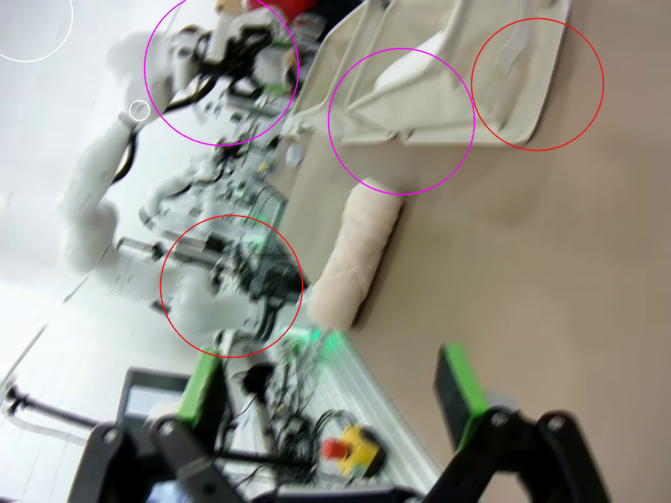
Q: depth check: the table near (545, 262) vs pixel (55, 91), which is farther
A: Pixel (55, 91)
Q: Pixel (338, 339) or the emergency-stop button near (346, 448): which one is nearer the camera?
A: The emergency-stop button near (346, 448)
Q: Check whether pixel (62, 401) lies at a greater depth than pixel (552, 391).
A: Yes
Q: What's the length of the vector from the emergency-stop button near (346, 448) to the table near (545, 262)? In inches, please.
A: 19.2in
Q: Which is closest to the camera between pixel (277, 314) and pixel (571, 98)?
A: Pixel (571, 98)
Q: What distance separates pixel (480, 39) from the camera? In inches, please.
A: 11.5in
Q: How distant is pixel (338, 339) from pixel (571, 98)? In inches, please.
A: 29.4in
